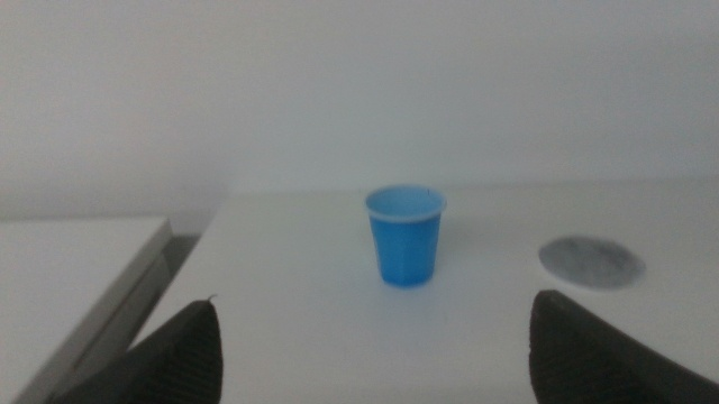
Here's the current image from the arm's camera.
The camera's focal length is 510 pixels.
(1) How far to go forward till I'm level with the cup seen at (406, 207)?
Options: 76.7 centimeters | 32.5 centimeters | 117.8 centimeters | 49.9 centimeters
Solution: 32.5 centimeters
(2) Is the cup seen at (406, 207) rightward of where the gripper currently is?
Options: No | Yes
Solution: Yes
